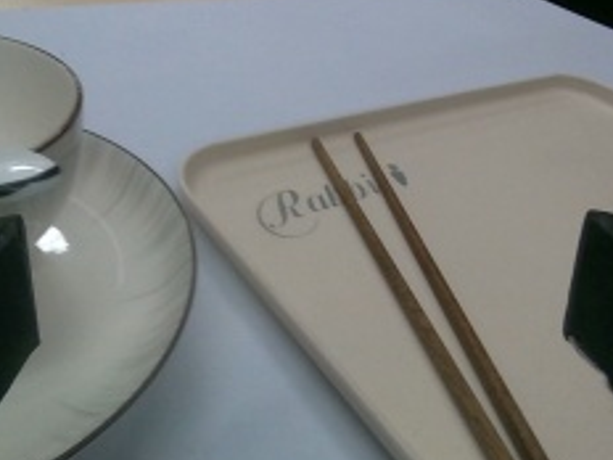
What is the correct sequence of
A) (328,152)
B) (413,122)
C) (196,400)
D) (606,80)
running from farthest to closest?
(606,80) → (413,122) → (328,152) → (196,400)

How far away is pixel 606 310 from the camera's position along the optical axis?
89mm

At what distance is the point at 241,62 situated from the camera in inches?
15.71

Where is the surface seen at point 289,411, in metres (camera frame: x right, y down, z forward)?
(-0.006, 0.060, 0.195)

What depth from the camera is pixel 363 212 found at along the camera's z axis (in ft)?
0.924

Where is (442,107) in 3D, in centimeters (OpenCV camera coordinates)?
(9.0, -8.3, 39.1)

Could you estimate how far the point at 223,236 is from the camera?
0.237 metres

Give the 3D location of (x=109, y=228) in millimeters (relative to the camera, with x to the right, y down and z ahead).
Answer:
(-79, 0, 223)

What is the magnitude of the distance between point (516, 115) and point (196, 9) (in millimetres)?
265

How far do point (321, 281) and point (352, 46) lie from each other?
0.931ft

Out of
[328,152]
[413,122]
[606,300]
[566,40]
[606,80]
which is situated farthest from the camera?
[566,40]

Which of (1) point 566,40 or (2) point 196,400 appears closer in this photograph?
(2) point 196,400

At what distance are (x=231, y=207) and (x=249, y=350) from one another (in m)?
0.079

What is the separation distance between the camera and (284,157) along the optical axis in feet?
1.013

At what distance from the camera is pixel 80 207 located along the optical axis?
227mm

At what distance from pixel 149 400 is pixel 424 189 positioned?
0.190m

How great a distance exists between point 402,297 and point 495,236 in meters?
0.079

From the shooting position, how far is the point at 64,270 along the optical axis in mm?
207

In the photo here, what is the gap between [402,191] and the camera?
308mm

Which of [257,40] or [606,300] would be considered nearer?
[606,300]

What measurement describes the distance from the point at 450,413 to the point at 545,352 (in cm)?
5.8

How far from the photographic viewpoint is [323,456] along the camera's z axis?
18.6cm

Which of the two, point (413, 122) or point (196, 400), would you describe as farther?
point (413, 122)
